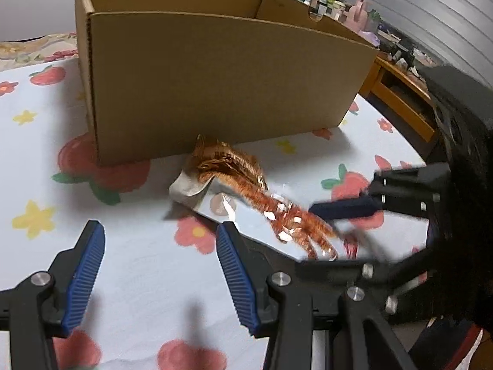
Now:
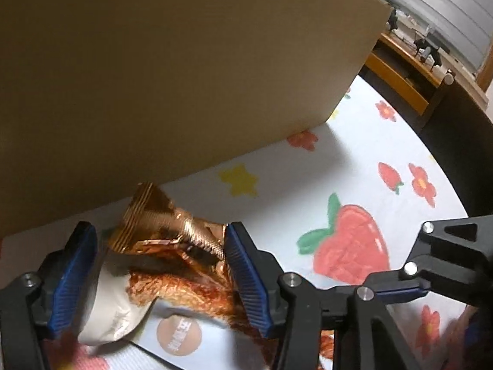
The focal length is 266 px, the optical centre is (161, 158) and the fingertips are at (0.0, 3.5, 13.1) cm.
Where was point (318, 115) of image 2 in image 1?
[332, 117]
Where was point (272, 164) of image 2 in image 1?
[303, 142]
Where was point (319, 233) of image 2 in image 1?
[333, 181]
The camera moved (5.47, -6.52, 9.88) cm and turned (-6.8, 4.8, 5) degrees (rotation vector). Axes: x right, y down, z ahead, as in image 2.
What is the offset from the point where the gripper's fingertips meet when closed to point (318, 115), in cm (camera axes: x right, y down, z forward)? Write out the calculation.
In image 1: (332, 117)
Lens distortion: too large to triangulate
Depth by eye ~ 17.8 cm
Right of the camera ~ 12.2 cm
Down from the camera ~ -3.4 cm
From the fingertips = (right, down, depth) - fingertips = (12.2, -3.4, 17.8) - (0.0, 3.5, 13.1) = (12.2, -6.9, 4.7) cm
Between the fingers? no
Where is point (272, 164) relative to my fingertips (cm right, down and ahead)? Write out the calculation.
In image 1: (303, 142)
Lens distortion: too large to triangulate
Depth by eye ~ 16.7 cm
Right of the camera ~ 7.5 cm
Down from the camera ~ 0.4 cm
From the fingertips = (right, down, depth) - fingertips = (7.5, 0.4, 16.7) - (0.0, 3.5, 13.1) = (7.5, -3.1, 3.6) cm
Between the fingers? no
